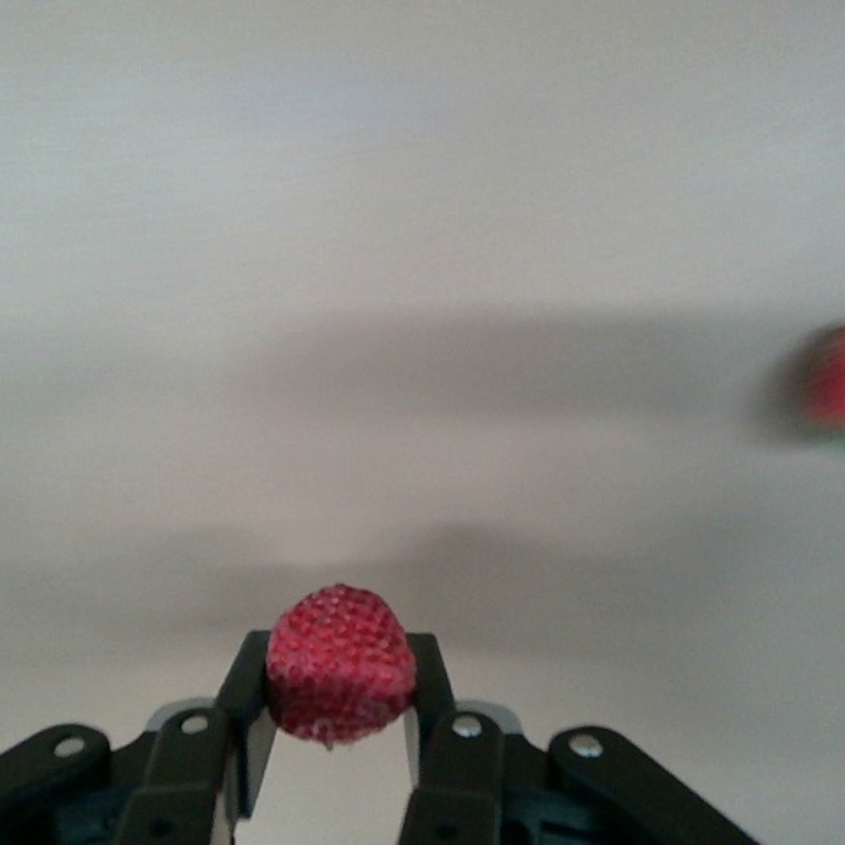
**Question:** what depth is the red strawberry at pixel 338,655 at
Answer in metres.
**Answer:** Maybe 0.131 m.

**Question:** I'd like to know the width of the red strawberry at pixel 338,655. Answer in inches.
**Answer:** 1.1 in, roughly.

